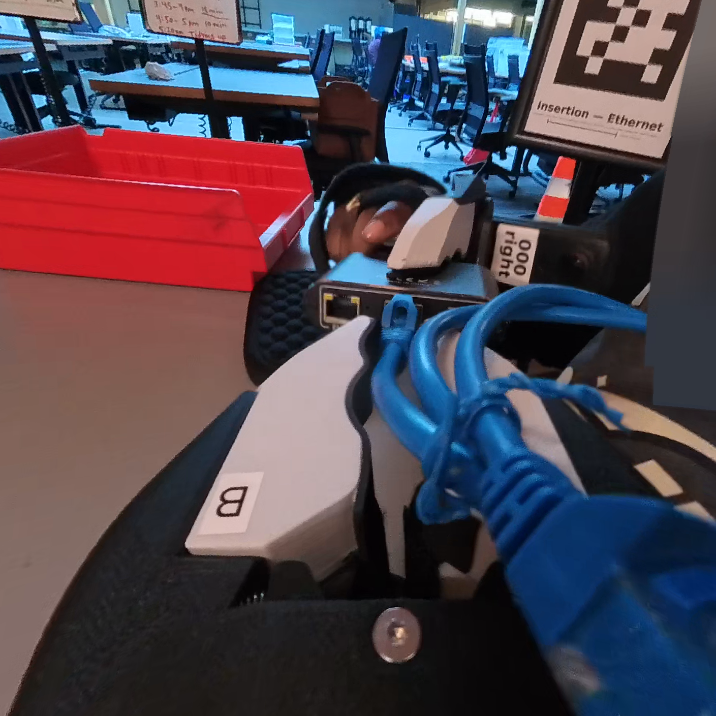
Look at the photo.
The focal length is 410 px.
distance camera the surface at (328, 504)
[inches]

Roughly 2.8 in.

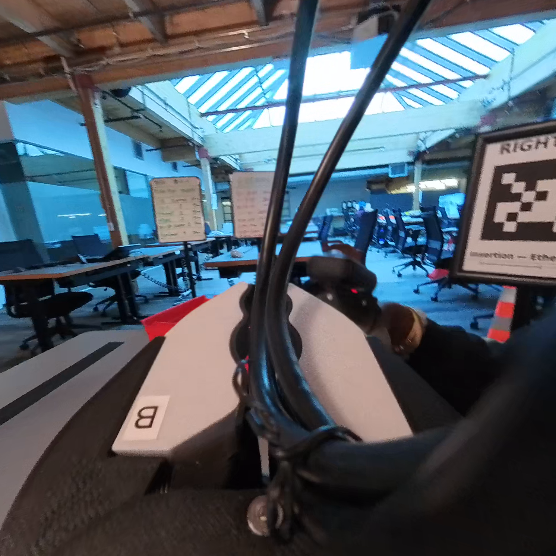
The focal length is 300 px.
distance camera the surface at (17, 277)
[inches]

Roughly 80.3 in.

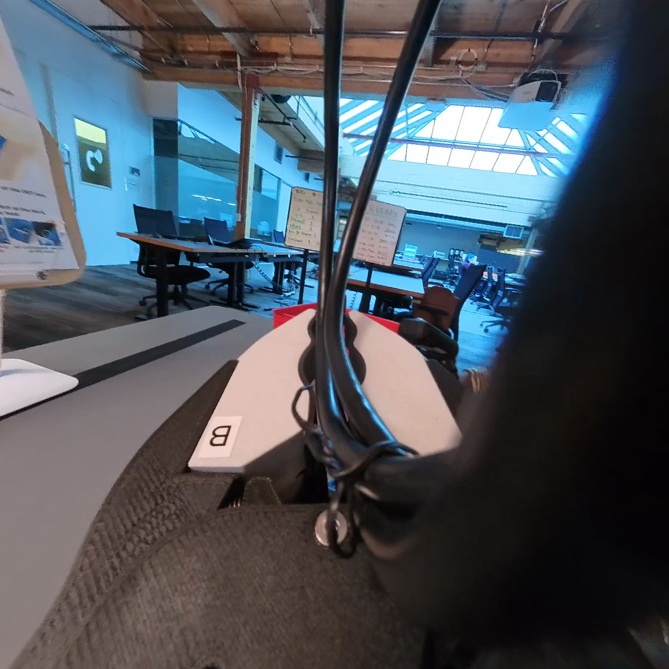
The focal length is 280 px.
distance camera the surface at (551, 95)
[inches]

Roughly 105.3 in.

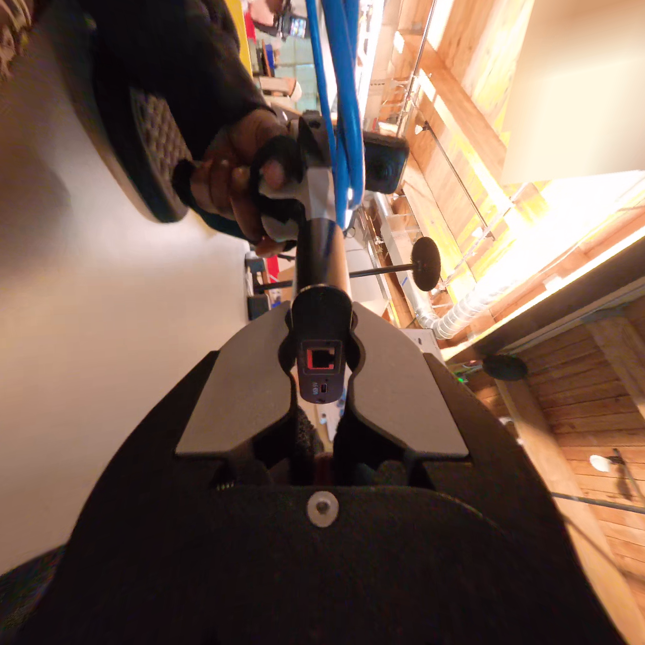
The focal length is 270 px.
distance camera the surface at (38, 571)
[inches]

Roughly 3.8 in.

